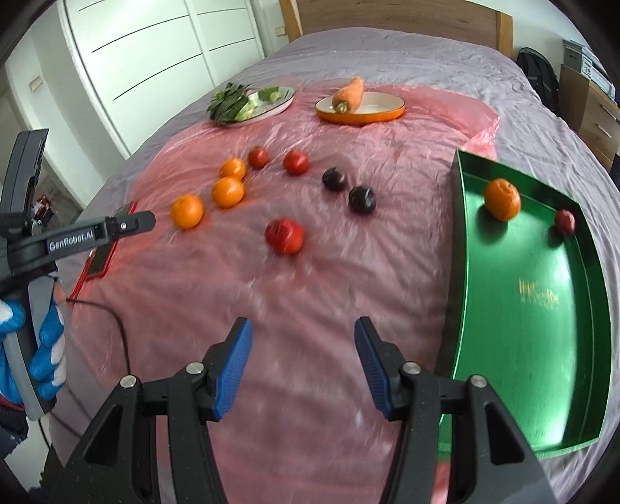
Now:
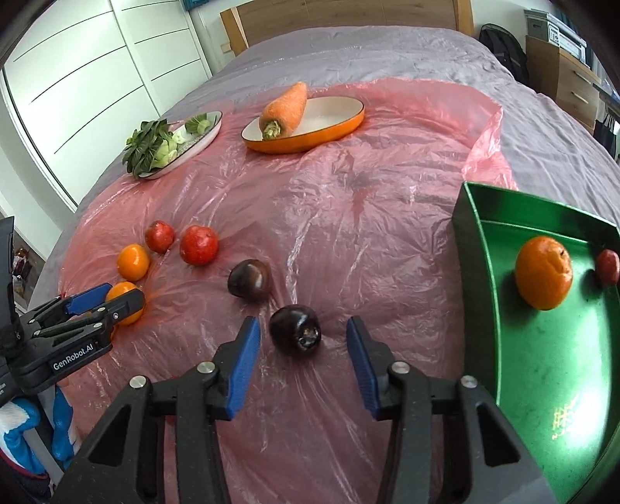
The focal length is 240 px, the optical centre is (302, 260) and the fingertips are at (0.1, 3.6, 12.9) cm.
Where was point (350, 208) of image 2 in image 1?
[392, 156]
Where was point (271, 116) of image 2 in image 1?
[342, 98]
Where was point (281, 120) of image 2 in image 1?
[349, 102]
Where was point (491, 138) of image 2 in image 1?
[485, 134]
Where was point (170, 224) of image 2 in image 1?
[266, 151]
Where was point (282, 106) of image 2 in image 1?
[349, 93]
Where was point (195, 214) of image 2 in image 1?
[287, 148]
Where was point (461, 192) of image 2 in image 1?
[454, 154]
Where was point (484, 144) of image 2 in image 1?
[480, 137]
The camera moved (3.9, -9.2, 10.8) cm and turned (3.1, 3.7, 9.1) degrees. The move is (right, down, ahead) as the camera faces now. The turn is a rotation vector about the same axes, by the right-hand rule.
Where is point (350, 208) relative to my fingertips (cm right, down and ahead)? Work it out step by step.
Same point in image 1: (392, 156)
Lens distortion: too large to triangulate
Estimated depth ≈ 16.7 cm
Right of the camera ≈ 3.5 cm
Down from the camera ≈ -3.7 cm
From the fingertips = (right, down, depth) - fingertips = (3.5, -3.7, 16.7) - (0.1, 3.6, 12.9) = (3.4, -7.3, 3.8) cm
Between the fingers? no
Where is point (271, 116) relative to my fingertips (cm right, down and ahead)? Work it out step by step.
Same point in image 1: (342, 98)
Lens distortion: too large to triangulate
Estimated depth ≈ 24.6 cm
Right of the camera ≈ -3.7 cm
Down from the camera ≈ -17.0 cm
From the fingertips = (right, down, depth) - fingertips = (-3.7, -17.0, 24.6) - (0.1, 3.6, 12.9) = (-3.8, -20.6, 11.7) cm
Between the fingers? no
